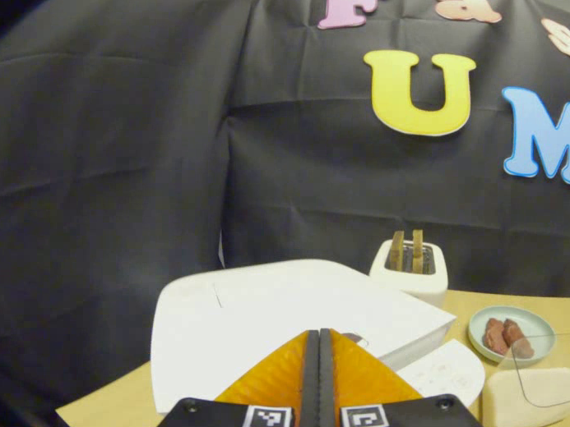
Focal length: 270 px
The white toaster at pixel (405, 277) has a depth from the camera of 38.2 cm.
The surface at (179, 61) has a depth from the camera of 70.9 cm.
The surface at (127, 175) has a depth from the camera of 66.7 cm.
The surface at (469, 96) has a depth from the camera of 52.8 cm.
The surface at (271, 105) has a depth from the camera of 84.5 cm.
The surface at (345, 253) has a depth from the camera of 79.3 cm.
